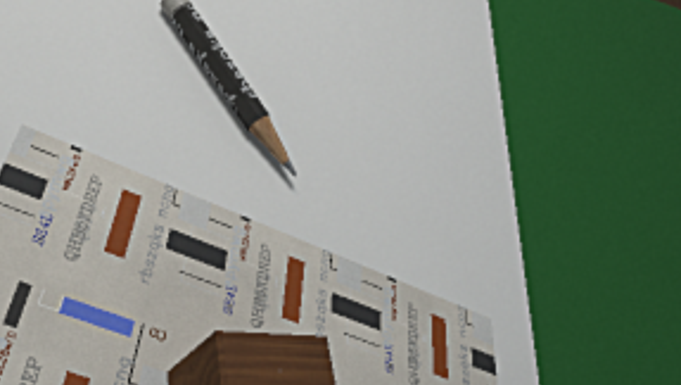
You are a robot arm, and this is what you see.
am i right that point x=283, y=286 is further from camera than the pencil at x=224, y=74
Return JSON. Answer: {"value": false}
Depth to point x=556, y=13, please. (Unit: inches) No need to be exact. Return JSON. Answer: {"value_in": 19}
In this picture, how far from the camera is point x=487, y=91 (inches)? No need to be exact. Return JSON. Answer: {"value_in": 15}
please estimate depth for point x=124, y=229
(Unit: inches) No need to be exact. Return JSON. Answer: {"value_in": 9}
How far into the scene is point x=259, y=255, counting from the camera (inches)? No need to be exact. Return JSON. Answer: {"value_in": 9}
